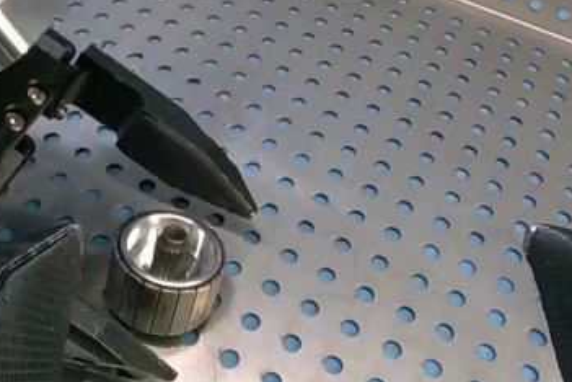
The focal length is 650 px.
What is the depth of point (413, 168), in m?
0.266
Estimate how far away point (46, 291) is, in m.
0.088
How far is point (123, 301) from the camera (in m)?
0.200
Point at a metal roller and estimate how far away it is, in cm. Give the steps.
Pixel: (168, 257)
Edges: (153, 333), (177, 214)
Size in pixels = √((177 - 153)² + (333 - 214)²) = 121 px
Actual size ≈ 3.8 cm
Distance from the camera = focal length · actual size / size in pixels = 650 · 3.8 / 121 = 20.4 cm
